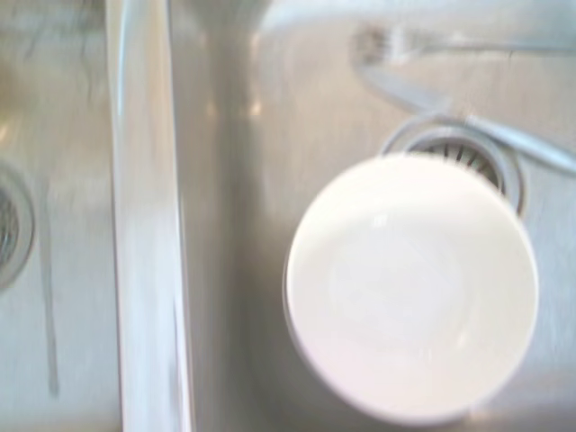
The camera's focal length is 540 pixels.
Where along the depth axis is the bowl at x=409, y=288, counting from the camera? Maybe 12.0 inches.
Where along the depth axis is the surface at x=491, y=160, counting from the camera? Maybe 16.9 inches.
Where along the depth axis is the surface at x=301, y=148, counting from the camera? Maybe 16.9 inches.
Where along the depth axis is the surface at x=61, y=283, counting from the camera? Maybe 16.3 inches.
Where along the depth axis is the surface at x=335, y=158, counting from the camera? Maybe 16.8 inches.
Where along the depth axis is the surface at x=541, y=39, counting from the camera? Maybe 17.3 inches.
